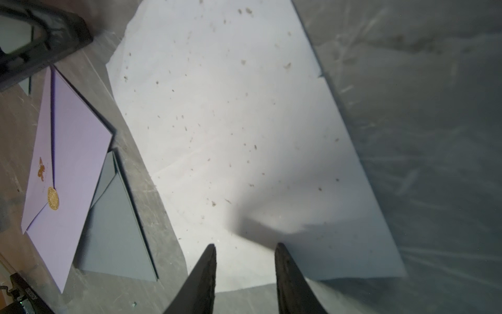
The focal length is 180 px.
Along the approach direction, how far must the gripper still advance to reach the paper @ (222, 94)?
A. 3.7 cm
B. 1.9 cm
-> A
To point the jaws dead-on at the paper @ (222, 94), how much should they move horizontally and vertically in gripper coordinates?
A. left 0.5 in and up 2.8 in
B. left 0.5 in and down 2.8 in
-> A
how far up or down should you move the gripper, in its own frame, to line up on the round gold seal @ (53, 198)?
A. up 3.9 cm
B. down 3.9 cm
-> B
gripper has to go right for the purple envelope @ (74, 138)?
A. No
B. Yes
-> A
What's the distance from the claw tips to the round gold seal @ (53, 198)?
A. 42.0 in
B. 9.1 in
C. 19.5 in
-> B
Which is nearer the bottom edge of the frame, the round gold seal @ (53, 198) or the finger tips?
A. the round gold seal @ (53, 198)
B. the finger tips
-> B
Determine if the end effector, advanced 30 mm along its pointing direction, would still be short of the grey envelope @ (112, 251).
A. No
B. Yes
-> B
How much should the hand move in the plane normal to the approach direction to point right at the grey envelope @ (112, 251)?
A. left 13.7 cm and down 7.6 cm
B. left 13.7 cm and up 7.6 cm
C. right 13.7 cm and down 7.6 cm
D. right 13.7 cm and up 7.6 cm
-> A
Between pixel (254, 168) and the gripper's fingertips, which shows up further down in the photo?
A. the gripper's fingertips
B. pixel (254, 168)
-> A
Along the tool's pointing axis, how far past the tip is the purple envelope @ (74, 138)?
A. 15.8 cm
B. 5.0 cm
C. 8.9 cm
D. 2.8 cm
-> C
